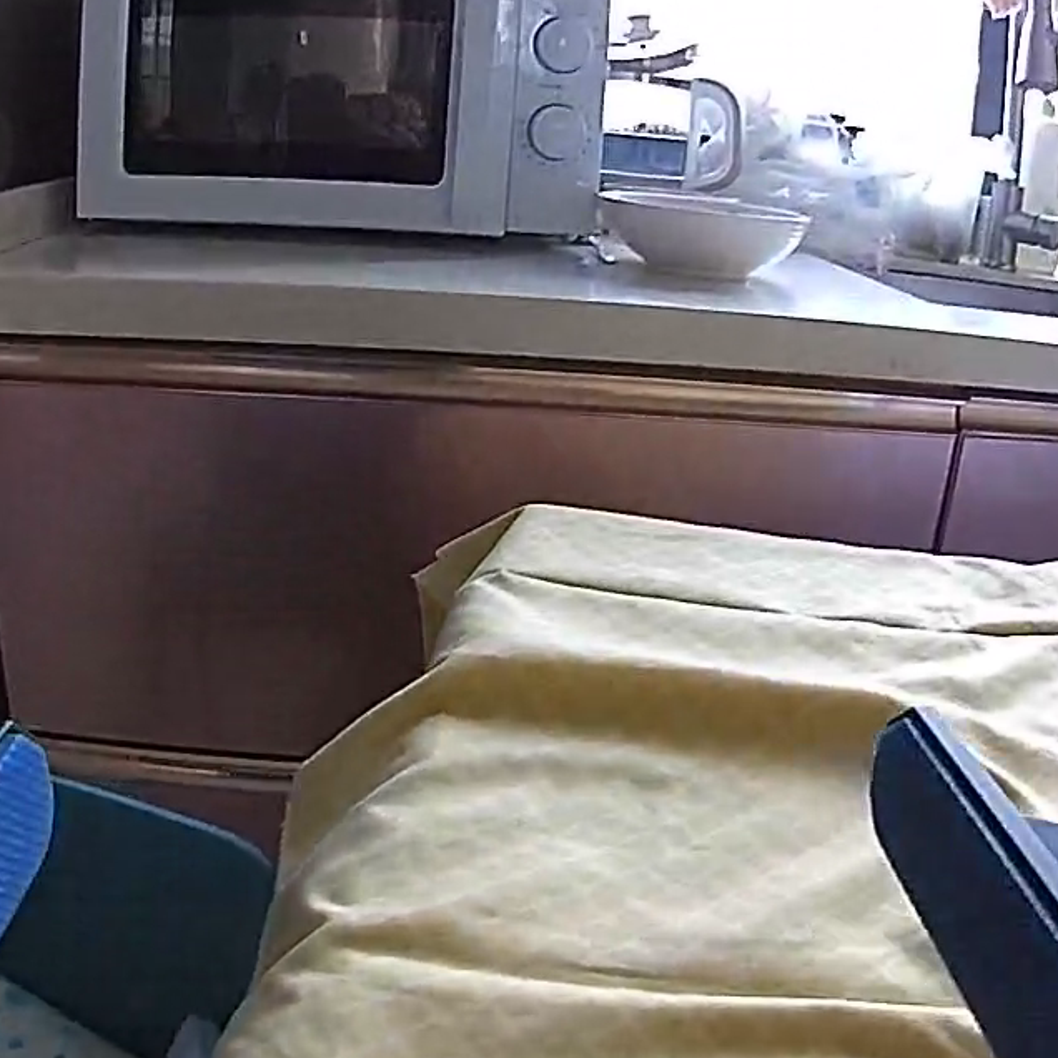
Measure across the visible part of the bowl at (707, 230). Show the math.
Physical size ≈ 16.3 cm
Edges: (604, 225), (795, 250)
Size in pixels = √((795 − 604)² + (250 − 225)²) = 193 px
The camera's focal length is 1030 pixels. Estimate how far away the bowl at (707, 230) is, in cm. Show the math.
Distance = focal length × physical size / size in pixels = 1030 × 16.3 / 193 = 87.0 cm
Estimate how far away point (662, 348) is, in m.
0.671
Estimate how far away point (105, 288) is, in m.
0.643
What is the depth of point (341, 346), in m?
0.664
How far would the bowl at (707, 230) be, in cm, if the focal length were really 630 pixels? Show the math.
Distance = focal length × physical size / size in pixels = 630 × 16.3 / 193 = 53.2 cm
